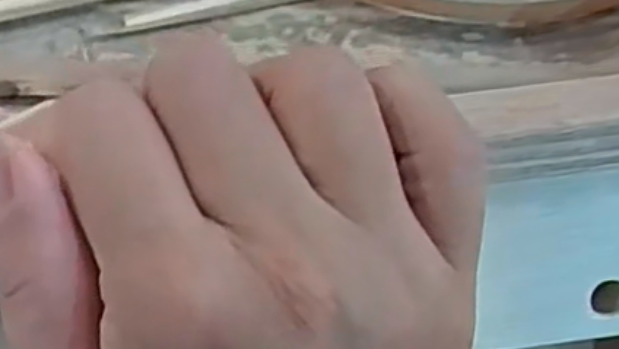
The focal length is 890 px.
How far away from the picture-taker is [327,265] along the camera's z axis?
0.151 m

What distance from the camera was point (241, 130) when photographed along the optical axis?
0.160 meters

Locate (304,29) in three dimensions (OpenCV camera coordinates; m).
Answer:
(-0.003, -0.095, 0.583)

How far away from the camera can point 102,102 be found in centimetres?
16.3

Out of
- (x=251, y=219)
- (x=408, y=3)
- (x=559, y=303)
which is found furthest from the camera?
(x=408, y=3)

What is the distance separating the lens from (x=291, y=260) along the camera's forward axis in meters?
0.150

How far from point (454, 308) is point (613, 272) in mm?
45

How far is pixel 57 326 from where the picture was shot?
161 mm

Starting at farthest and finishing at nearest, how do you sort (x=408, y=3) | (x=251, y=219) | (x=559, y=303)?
(x=408, y=3) → (x=559, y=303) → (x=251, y=219)

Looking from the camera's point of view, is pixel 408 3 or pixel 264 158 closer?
pixel 264 158

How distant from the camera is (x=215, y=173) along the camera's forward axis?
0.517ft

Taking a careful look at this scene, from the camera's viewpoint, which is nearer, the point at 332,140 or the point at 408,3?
the point at 332,140

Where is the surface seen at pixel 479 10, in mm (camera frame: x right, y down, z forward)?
(112, -107, 582)

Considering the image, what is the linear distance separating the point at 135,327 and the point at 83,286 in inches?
0.62

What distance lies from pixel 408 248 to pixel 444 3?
450mm

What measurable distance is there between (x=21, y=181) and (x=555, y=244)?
110 mm

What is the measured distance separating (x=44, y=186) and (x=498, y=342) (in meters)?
0.102

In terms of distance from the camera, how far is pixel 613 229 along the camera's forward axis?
18.9 centimetres

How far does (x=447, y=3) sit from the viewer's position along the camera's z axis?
1.927 ft

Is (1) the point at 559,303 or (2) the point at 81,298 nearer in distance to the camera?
(2) the point at 81,298

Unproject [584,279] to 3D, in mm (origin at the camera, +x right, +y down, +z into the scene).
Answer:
(59, 23, 191)

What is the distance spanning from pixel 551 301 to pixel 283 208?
0.072m

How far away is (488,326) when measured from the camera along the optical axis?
195 millimetres
